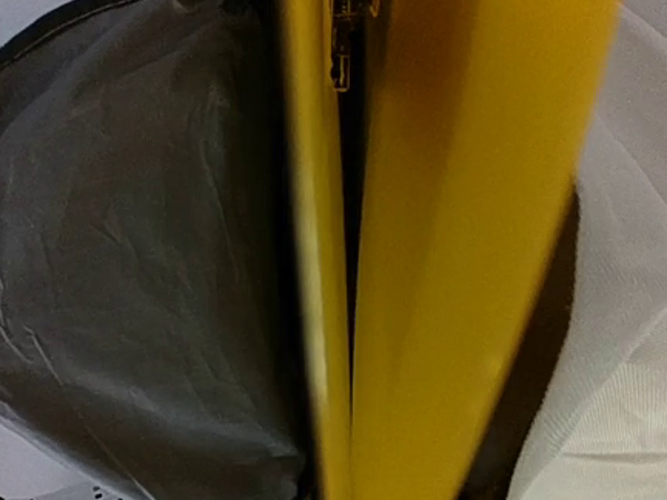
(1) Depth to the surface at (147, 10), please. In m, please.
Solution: 0.202 m
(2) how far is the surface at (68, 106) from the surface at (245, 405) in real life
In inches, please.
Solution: 6.3 in
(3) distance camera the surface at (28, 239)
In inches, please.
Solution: 7.7 in
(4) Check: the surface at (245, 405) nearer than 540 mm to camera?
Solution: yes
